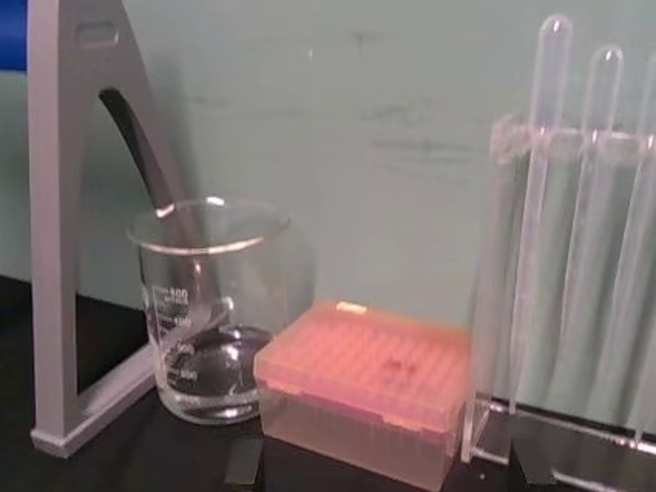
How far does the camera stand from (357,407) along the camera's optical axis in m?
0.32

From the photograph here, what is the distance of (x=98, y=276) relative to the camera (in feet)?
1.73

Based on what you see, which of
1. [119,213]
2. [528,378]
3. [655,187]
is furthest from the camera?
[119,213]

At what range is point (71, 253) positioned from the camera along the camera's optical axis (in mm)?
333

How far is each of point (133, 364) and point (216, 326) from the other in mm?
98

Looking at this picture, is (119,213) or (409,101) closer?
(409,101)

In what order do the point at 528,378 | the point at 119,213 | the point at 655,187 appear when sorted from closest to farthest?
the point at 655,187 < the point at 528,378 < the point at 119,213

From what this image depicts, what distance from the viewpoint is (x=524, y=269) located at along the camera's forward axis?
348 mm

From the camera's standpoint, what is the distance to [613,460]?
32.8 cm

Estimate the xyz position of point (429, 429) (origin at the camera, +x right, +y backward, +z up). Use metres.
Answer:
(0.051, -0.300, -0.092)

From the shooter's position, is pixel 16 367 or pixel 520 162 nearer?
pixel 520 162

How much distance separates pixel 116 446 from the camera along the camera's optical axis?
354mm

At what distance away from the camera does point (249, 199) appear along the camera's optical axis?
1.395 feet

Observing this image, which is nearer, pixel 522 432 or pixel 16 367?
pixel 522 432

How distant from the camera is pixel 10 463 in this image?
0.34 metres

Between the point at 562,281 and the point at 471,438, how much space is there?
0.341 ft

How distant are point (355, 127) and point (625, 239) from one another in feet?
0.55

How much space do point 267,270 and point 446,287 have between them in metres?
0.11

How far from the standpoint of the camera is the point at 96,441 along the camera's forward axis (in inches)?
14.09

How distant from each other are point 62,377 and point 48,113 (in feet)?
0.46

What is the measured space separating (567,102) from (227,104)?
0.702ft

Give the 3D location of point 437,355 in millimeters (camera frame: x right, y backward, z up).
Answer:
(63, -342, -63)

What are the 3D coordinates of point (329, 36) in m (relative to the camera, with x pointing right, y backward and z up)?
(0.001, -0.358, 0.122)
